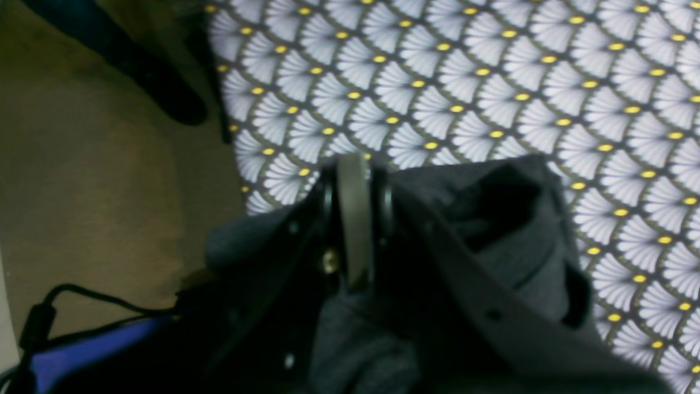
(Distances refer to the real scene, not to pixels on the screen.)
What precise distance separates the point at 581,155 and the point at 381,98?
11.9 cm

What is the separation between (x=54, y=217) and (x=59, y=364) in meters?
0.948

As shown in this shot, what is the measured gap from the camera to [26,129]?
96.7 cm

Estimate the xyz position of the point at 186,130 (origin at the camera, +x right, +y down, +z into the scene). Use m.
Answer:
(-0.451, -0.183, 0.942)

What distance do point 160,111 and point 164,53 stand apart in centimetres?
16.9

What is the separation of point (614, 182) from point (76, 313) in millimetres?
1232

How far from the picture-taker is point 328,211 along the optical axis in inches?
3.76

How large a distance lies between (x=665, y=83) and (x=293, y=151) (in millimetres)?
217

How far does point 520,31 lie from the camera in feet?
0.616

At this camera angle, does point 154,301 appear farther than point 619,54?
Yes

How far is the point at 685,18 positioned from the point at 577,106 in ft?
0.263

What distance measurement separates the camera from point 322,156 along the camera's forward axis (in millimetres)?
197

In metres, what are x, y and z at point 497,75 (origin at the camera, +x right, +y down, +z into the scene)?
(0.086, -0.070, 0.189)

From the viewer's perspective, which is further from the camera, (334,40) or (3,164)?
(3,164)

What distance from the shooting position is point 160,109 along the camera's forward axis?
94.8cm

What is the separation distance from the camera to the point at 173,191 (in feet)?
3.079

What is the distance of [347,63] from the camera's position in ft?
0.646

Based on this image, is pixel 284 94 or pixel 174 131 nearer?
pixel 284 94

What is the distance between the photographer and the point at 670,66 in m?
0.180

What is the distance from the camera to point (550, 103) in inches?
7.30

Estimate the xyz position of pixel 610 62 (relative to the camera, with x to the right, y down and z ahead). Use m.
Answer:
(0.149, -0.077, 0.183)
